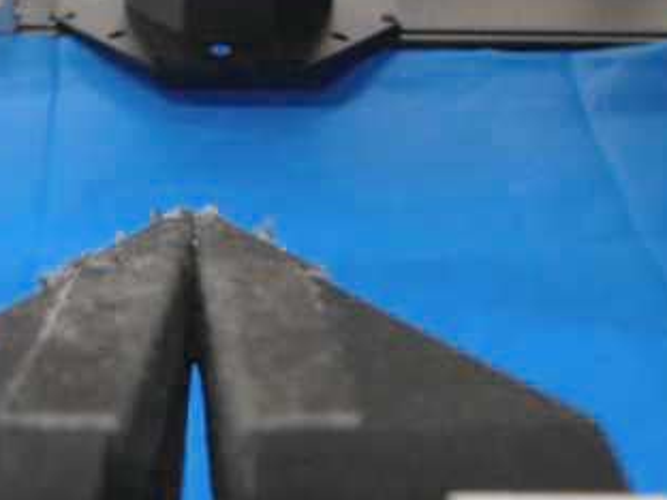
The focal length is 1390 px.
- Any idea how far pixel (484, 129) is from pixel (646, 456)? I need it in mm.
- Approximately 244 mm.
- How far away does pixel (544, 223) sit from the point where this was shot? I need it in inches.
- I'd estimate 26.8 in.
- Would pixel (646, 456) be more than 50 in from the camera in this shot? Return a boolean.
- False
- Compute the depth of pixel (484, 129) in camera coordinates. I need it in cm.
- Pixel (484, 129) sits about 74.9 cm away.
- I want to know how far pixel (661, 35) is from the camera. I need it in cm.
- Estimated at 83.8 cm.
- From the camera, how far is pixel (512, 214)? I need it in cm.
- Depth: 68.3 cm.
